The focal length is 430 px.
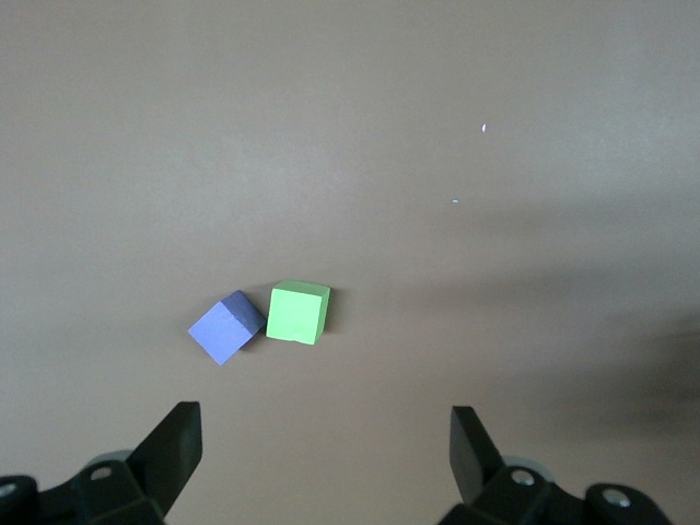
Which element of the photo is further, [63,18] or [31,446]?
[31,446]

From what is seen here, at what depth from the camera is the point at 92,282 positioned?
582 mm

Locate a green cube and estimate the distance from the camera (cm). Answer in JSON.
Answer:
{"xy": [298, 312], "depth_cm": 49.9}

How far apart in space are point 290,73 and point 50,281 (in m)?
0.44

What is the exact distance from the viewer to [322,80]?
512 mm

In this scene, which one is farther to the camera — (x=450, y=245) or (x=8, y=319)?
(x=8, y=319)

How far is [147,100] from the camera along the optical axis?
1.755ft

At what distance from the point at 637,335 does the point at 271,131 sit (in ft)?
1.71

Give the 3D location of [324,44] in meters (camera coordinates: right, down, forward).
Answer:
(-0.035, -0.267, 0.505)

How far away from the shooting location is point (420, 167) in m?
0.52

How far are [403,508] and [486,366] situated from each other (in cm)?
23.8

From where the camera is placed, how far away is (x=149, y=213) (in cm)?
55.9

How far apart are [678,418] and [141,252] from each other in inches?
28.85

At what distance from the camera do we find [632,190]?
1.634 feet

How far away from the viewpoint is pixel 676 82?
47.6cm

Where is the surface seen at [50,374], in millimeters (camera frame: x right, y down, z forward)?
(-440, 156, 611)

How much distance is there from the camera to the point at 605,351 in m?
0.53

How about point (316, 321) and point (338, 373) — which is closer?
point (316, 321)
